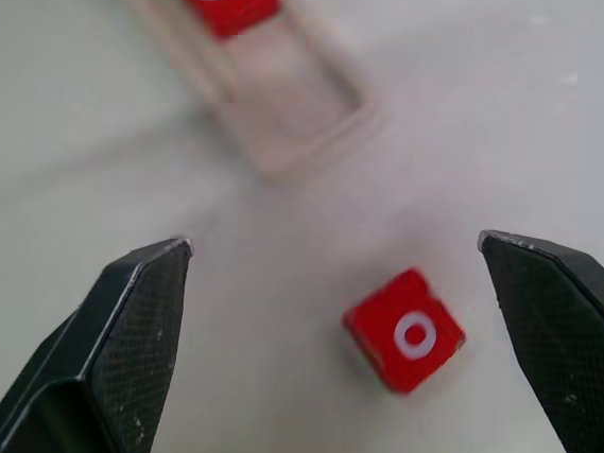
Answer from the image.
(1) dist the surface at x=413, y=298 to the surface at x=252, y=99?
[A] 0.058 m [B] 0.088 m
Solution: B
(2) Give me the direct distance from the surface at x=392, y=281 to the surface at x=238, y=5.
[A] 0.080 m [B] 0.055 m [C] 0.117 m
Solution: C
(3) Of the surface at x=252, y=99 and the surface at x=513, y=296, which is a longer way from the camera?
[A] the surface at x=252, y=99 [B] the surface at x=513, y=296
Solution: A
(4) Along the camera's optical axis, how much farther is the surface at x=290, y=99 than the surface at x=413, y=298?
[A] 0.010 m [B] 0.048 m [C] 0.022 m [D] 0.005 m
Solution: C
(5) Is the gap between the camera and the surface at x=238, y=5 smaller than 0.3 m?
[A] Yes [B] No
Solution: A
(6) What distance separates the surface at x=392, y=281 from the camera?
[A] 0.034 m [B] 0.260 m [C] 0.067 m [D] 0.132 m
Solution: D
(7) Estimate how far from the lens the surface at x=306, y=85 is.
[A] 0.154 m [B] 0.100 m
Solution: A
